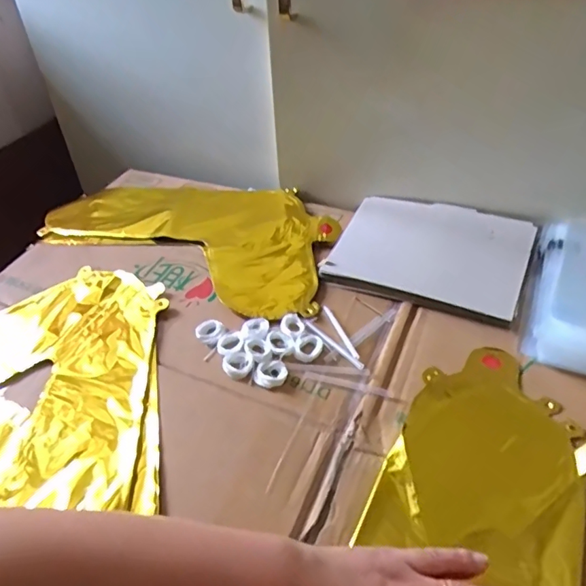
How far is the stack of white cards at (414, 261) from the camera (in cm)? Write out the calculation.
Endpoints: (342, 232), (525, 275)
True size: about 21.2 cm
Apparent size = sqrt((525 - 342)^2 + (275 - 232)^2) = 188 px
Focal length: about 520 px
Distance = focal length * true size / apparent size = 520 * 21.2 / 188 = 58.6 cm
